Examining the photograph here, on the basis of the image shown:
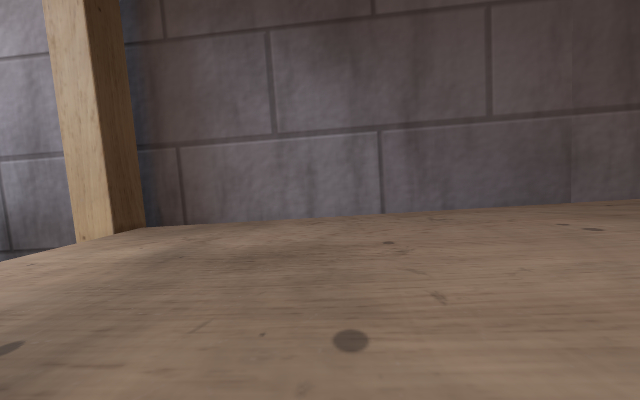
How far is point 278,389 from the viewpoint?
2.94 inches

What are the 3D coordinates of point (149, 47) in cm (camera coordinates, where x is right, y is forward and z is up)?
(-33.4, 48.1, 29.9)

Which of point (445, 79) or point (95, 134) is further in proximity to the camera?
point (445, 79)

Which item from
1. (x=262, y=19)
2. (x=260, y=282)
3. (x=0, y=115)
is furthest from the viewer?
(x=0, y=115)

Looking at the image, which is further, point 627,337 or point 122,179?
point 122,179

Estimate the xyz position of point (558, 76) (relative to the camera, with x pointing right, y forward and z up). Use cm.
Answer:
(42.5, 43.7, 22.0)

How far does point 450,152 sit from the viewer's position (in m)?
0.459

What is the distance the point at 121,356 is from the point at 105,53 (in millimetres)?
515

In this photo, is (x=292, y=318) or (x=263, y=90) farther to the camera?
(x=263, y=90)

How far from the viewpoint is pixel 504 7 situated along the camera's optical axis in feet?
1.424

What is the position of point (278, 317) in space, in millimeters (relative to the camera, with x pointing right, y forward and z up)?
(-19, 115, -55)

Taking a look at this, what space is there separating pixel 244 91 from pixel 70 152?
29.9 cm

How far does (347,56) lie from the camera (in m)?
0.458

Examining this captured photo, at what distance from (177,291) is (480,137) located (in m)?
0.518

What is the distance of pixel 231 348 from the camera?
95 mm

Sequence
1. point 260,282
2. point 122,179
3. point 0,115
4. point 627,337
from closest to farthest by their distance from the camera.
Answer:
point 627,337
point 260,282
point 122,179
point 0,115

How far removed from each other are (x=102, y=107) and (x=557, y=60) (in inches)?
30.63

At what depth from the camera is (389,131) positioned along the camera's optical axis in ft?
1.521

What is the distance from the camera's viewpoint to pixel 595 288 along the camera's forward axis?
0.401 feet

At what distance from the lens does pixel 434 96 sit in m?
0.453

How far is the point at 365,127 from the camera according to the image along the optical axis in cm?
46.6

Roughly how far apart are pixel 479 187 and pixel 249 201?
17.42 inches

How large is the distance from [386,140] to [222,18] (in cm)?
38.9
